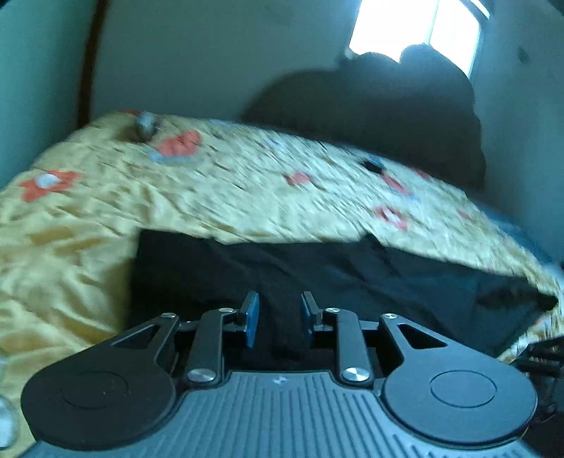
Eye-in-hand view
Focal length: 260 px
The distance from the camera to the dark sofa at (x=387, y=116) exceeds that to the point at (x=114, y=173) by 94 cm.
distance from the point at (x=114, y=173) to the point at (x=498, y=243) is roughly 96 cm
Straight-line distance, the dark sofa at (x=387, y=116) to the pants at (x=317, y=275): 133 cm.
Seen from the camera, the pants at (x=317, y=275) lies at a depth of 26 cm.
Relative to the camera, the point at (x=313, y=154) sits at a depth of 69 cm.
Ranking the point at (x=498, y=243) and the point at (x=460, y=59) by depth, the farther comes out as the point at (x=460, y=59).
